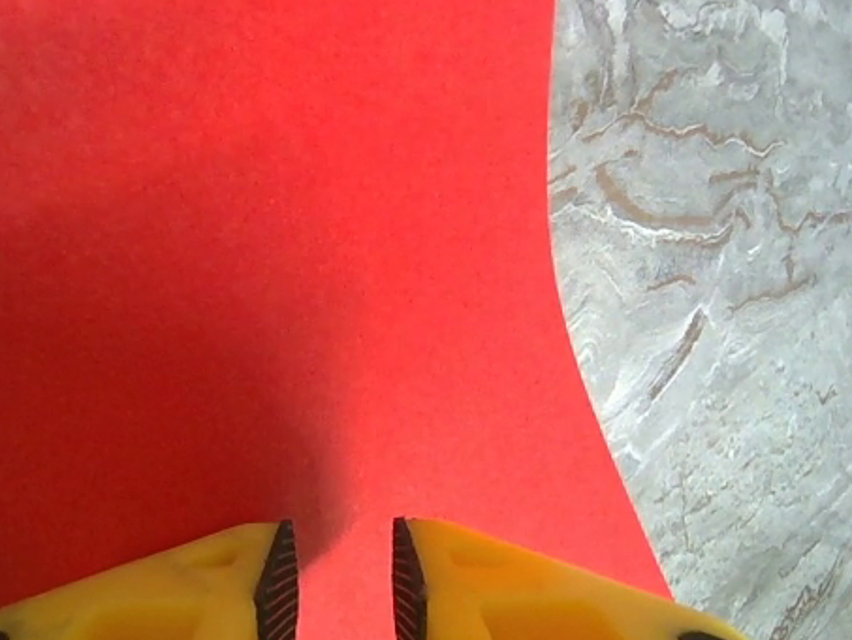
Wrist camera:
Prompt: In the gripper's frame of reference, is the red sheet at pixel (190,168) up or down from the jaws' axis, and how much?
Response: 0.049 meters up

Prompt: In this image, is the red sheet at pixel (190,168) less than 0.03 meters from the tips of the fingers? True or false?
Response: false

